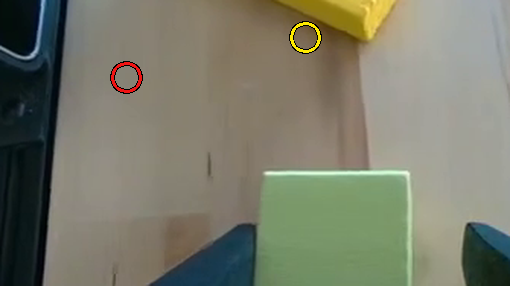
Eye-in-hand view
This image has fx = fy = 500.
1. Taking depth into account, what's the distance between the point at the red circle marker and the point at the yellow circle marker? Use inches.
2.1 in
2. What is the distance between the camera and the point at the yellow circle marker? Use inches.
5.4 in
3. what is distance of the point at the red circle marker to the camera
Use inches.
6.0 in
